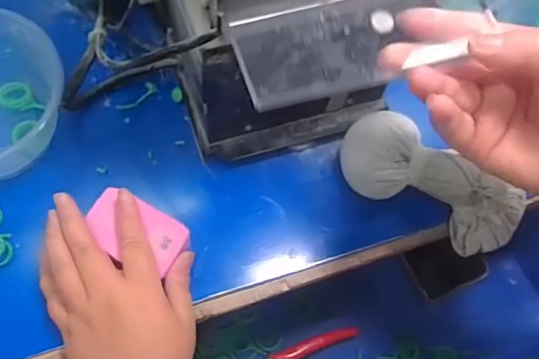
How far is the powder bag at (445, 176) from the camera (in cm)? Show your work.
Edge pixels: (346, 132), (514, 234)
True size ~ 14.7 cm
Size in pixels = sqrt((514 - 346)**2 + (234 - 132)**2) = 197 px
Focal length ~ 480 px
Distance from the camera = focal length * true size / size in pixels = 480 * 14.7 / 197 = 35.8 cm
